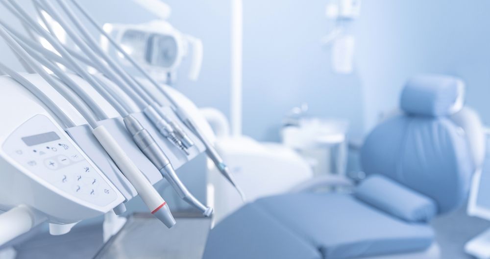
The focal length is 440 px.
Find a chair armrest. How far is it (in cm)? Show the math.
Location: (323, 183)
Endpoints: (289, 191), (353, 181)
Span in the image = √((353 − 289)² + (191 − 181)²) = 65 px
Physical span ≈ 28.5 cm
Depth = focal length × physical span / span in the image = 440 × 28.5 / 65 = 192.9 cm
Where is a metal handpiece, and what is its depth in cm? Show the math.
Location: (162, 162)
Endpoints: (125, 117), (208, 216)
Span in the image = √((208 − 125)² + (216 − 117)²) = 129 px
Physical span ≈ 19.4 cm
Depth = focal length × physical span / span in the image = 440 × 19.4 / 129 = 66.2 cm
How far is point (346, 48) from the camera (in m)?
2.682
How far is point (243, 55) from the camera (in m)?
2.564
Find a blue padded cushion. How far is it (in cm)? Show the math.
Location: (421, 158)
Endpoints: (369, 133), (470, 179)
Span in the image = √((470 − 369)² + (179 − 133)²) = 111 px
Physical span ≈ 45.6 cm
Depth = focal length × physical span / span in the image = 440 × 45.6 / 111 = 180.8 cm
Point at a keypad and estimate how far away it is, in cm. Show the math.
Location: (60, 165)
Endpoints: (11, 135), (113, 199)
Span in the image = √((113 − 11)² + (199 − 135)²) = 120 px
Physical span ≈ 15.6 cm
Depth = focal length × physical span / span in the image = 440 × 15.6 / 120 = 57.2 cm
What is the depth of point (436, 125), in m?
1.811
